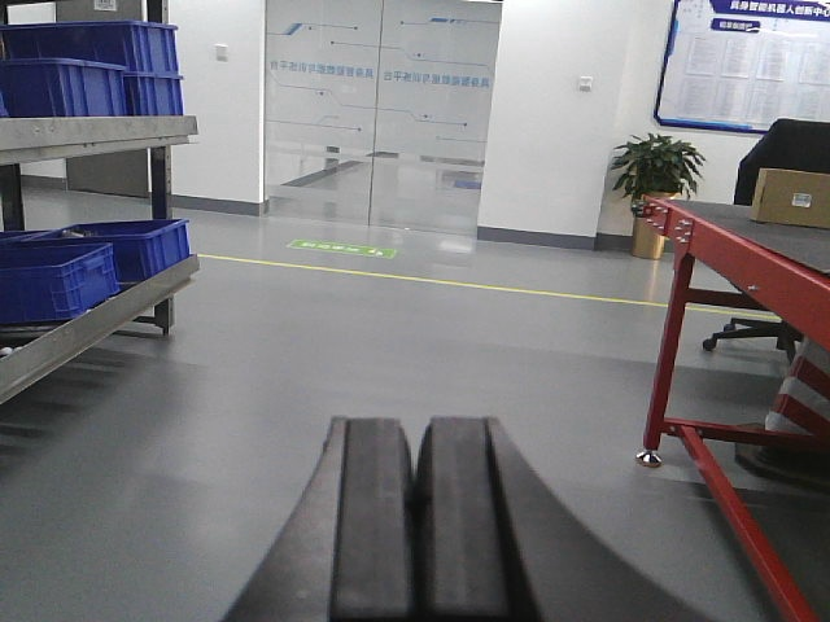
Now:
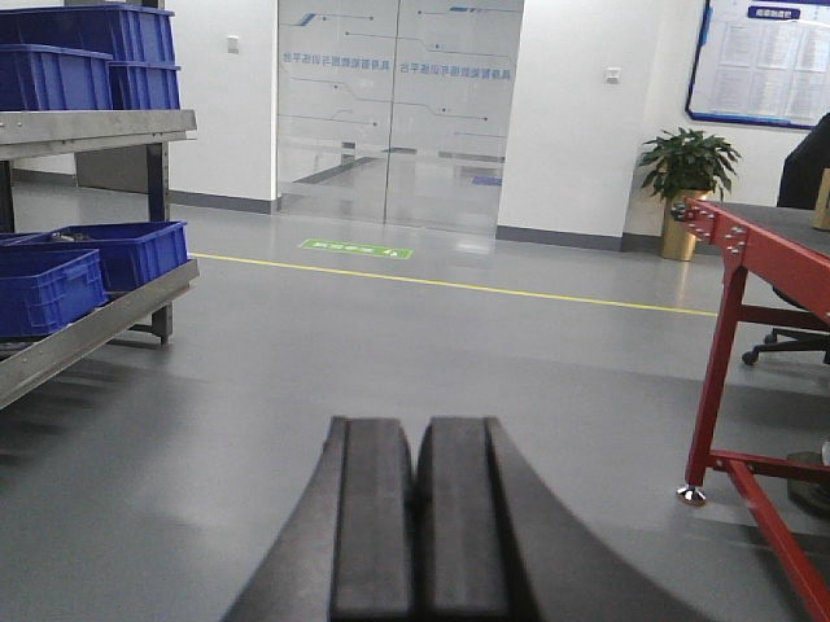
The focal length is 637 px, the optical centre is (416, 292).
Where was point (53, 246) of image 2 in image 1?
[67, 241]
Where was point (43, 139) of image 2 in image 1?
[69, 142]
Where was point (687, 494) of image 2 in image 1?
[645, 457]
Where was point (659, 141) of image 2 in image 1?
[629, 146]
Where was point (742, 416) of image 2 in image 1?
[701, 394]
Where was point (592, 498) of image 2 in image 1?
[561, 462]
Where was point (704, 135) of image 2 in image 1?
[672, 140]
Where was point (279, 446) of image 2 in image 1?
[279, 422]
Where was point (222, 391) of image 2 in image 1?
[223, 376]
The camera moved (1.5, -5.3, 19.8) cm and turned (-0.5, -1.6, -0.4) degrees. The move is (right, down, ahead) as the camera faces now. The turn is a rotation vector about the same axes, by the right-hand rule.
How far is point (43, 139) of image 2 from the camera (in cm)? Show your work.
Match in image 1: (69, 142)
Lens distortion: small
Corrected for the turn = (69, 142) rotated by (0.5, 1.6, 0.4) degrees = (92, 136)
Parallax in x = 92 − 43 = 49 px
Pixels from centre = 92 − 416 = -324 px
Depth = (focal length × move right − pixels from centre × move ahead) ÷ parallax = (637 × 1.5 − (-324) × 19.8) ÷ 49 = (955.5 − (-6415.2)) ÷ 49 = 7370.7 ÷ 49 = 150.4 cm
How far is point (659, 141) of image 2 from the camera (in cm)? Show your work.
Match in image 1: (629, 146)
Lens distortion: small
Corrected for the turn = (629, 146) rotated by (0.5, 1.6, 0.4) degrees = (650, 140)
Parallax in x = 650 − 659 = -9 px, too small to triangulate
Depth ≈ 467.3 cm
